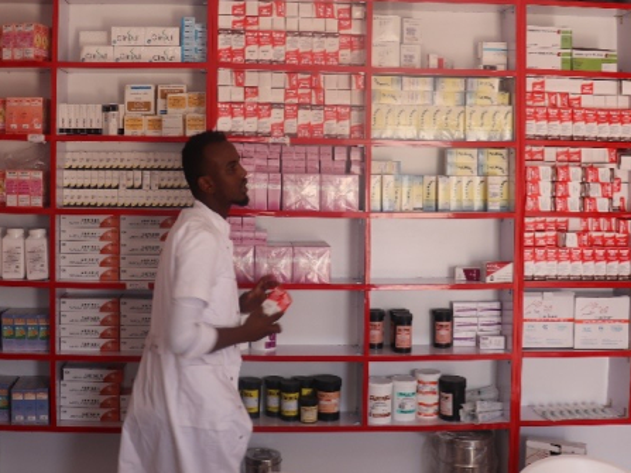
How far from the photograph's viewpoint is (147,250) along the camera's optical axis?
470 cm

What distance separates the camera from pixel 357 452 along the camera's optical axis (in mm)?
5148

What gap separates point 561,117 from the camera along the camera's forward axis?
481 cm

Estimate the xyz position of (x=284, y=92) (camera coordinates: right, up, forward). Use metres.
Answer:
(-0.16, 0.72, 4.62)

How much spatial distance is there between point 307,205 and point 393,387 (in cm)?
106

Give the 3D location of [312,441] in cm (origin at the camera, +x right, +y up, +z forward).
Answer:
(-2, -113, 511)

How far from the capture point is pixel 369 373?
485 centimetres

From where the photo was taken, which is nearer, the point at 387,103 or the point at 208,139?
the point at 208,139

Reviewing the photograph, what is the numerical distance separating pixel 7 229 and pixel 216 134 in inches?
73.3

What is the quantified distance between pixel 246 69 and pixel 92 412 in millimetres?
1922

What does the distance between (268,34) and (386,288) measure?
1399mm

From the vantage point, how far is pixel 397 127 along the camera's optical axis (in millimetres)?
4695

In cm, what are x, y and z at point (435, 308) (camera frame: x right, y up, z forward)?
(65, -39, 507)

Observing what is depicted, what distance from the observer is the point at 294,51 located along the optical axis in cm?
462

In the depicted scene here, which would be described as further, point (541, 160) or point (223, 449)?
point (541, 160)

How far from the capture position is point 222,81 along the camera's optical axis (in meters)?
4.59

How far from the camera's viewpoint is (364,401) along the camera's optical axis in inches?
187

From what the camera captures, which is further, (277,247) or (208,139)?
(277,247)

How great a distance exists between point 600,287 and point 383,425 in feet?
4.38

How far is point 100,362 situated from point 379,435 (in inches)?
62.2

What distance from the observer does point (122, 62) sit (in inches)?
180
